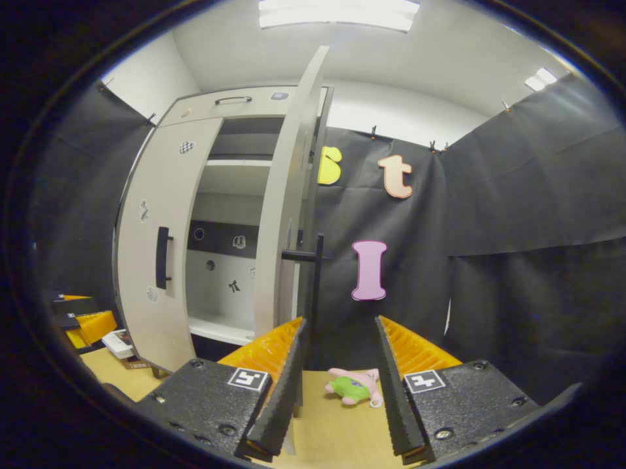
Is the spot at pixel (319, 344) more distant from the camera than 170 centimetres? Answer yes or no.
No.
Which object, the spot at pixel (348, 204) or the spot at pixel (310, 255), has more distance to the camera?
The spot at pixel (348, 204).
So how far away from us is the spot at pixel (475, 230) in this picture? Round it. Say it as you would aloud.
Seventy centimetres.
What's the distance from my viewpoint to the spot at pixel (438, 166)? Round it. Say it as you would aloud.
Ninety-six centimetres.
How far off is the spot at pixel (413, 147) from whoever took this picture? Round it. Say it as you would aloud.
One hundred one centimetres.
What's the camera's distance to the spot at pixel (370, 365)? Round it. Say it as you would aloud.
Eighty-six centimetres.
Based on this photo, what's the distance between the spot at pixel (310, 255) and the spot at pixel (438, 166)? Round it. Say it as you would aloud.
One hundred fourteen centimetres.
